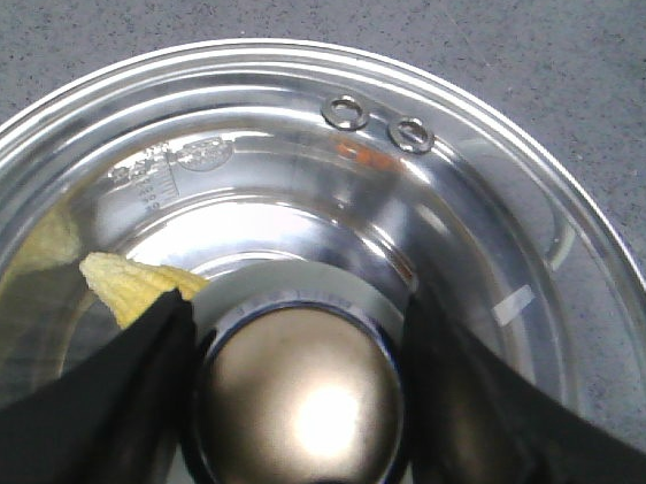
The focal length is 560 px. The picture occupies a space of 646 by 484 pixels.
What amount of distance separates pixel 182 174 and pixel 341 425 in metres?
0.194

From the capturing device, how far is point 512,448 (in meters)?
0.075

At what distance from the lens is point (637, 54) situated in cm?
45.5

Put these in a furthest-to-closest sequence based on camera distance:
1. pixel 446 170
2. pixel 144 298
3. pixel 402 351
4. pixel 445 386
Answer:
pixel 144 298, pixel 446 170, pixel 402 351, pixel 445 386

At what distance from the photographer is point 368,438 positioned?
10.2cm

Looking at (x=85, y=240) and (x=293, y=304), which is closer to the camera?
(x=293, y=304)

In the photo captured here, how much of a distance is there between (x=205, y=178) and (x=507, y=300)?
151mm

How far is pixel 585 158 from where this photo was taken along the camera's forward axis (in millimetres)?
413

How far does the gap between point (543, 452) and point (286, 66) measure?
0.659 ft

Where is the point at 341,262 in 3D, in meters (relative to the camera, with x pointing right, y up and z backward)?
(0.010, -0.011, -0.305)

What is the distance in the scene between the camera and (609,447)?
7.3 cm

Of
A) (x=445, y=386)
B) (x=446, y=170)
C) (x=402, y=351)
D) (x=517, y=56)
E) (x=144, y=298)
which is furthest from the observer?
(x=517, y=56)

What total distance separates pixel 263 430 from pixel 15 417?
4.1 centimetres

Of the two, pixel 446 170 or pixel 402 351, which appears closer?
pixel 402 351

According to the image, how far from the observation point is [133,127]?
23.9 centimetres

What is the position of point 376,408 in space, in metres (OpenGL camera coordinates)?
(0.010, -0.030, -0.104)

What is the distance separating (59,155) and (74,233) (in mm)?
40

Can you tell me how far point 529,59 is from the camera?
442 mm

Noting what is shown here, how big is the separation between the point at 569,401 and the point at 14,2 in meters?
0.445

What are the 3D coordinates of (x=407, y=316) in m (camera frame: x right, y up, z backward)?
(0.018, -0.015, -0.119)

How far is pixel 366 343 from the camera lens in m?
0.107

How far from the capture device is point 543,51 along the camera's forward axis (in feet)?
1.466

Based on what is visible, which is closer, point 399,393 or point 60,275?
point 399,393
